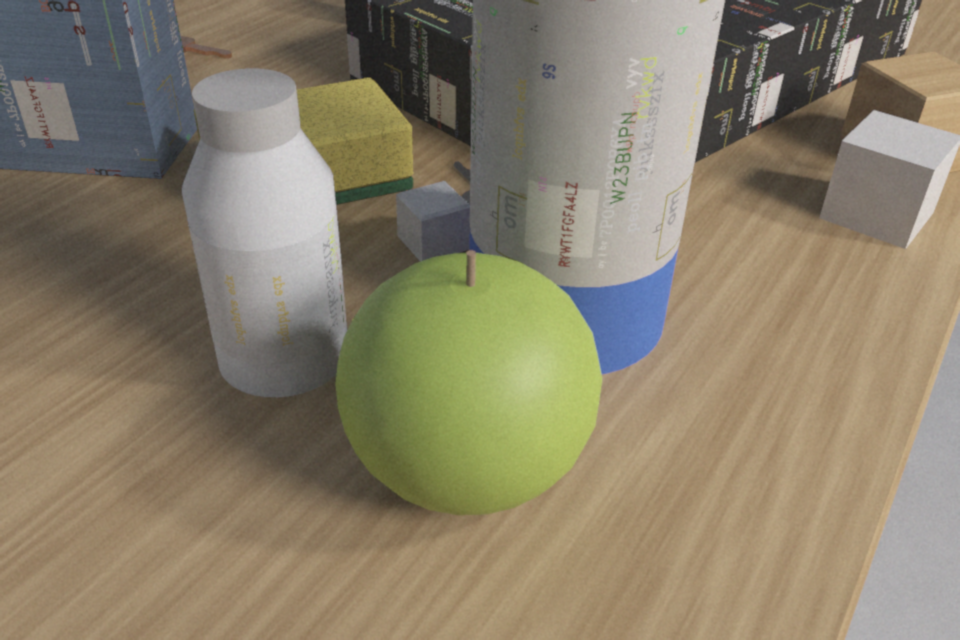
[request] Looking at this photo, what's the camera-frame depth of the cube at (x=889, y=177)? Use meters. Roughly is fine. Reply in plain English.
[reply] 0.38 m.
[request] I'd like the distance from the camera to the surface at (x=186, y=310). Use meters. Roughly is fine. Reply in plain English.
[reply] I'd say 0.35 m.
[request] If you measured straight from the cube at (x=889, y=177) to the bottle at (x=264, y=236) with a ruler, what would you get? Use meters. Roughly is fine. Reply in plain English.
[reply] The distance is about 0.26 m.
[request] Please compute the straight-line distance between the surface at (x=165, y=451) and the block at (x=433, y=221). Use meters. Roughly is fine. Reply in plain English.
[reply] 0.14 m or so.
